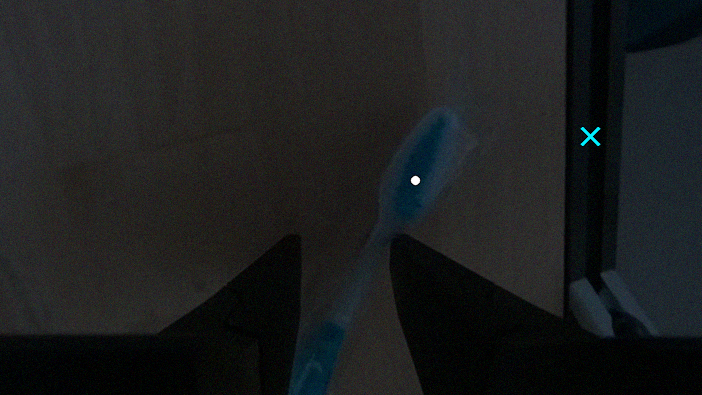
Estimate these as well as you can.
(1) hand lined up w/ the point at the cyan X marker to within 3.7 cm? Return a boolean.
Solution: false
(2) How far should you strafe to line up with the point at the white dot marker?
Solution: right: 2.0 cm
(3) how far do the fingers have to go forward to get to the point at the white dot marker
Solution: roughly 0.6 cm
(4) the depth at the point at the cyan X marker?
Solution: roughly 12.7 cm
